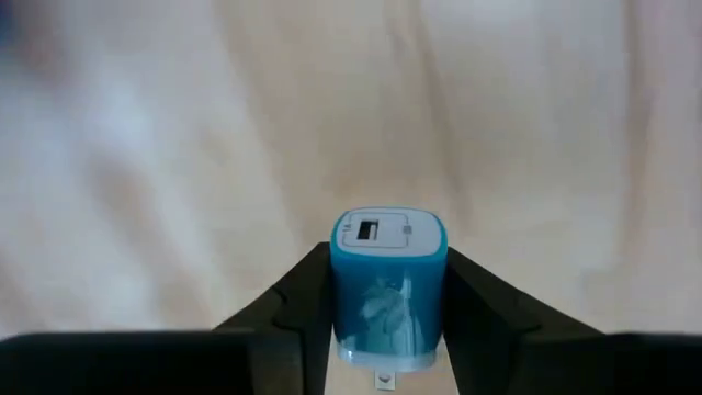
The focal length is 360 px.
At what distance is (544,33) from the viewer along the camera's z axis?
115mm

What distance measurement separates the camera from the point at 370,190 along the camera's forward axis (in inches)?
5.76

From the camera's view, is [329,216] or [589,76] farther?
[329,216]

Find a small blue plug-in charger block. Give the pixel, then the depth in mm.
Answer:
(389, 286), 82 mm

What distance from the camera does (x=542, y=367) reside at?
53mm

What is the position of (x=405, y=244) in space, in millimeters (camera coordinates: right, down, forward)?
(13, 11, 85)

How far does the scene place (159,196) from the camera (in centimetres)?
16.9

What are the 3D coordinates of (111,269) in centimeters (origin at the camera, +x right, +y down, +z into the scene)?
(-13.2, 3.9, 19.3)

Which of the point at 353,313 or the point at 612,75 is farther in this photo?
the point at 612,75

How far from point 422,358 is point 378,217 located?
37 mm

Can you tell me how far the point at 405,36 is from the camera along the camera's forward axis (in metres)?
0.123

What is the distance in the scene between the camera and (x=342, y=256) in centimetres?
8.4

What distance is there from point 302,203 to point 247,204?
2.6 centimetres

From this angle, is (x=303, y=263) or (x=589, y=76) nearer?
(x=303, y=263)

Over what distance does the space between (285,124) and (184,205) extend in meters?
0.067

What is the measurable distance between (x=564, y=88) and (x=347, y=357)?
0.110 meters

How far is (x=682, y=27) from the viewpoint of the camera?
107mm

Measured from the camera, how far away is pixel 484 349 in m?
0.071
